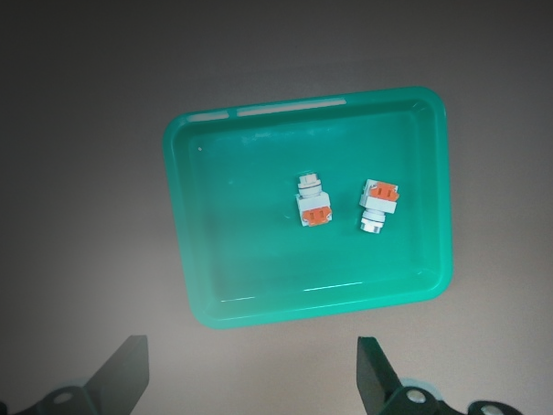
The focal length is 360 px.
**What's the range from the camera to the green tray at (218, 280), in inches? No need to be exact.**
18 inches

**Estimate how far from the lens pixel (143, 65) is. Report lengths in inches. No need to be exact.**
16 inches

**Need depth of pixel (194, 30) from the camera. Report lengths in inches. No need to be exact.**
16 inches

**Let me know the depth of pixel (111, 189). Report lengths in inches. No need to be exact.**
17 inches

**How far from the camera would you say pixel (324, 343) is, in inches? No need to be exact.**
19 inches

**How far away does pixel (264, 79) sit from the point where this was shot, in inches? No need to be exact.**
17 inches

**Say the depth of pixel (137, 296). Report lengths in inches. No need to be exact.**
18 inches

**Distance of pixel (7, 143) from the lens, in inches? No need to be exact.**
16 inches

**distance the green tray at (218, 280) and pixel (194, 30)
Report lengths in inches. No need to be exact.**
12 inches

